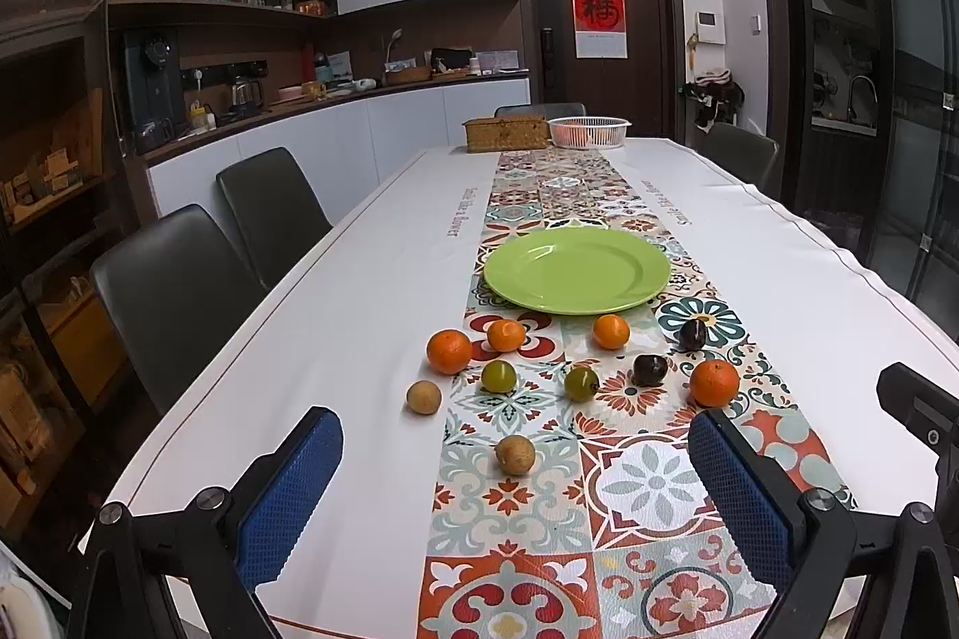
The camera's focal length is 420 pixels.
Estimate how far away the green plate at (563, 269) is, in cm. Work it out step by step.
Real span ≈ 21.5 cm
Edge pixels: (484, 271), (669, 271)
Span in the image = 669 − 484 = 185 px
Depth = focal length × real span / span in the image = 420 × 21.5 / 185 = 48.8 cm
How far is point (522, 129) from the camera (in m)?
1.228
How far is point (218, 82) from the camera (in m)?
1.285
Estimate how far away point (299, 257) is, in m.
1.163
